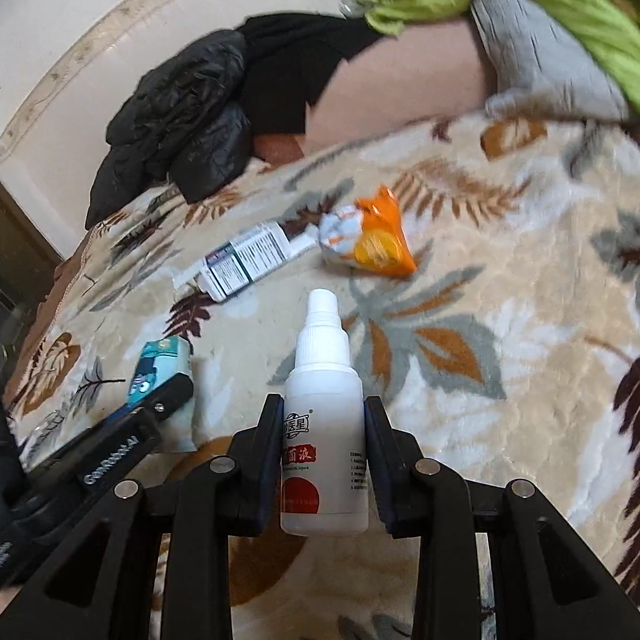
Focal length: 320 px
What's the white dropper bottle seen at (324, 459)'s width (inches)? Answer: Roughly 1.1 inches
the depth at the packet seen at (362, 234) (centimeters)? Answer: Roughly 21.6 centimeters
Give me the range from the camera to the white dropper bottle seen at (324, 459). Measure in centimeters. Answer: Roughly 9.6 centimeters
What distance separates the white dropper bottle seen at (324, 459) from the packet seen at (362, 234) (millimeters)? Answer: Roughly 161 millimeters
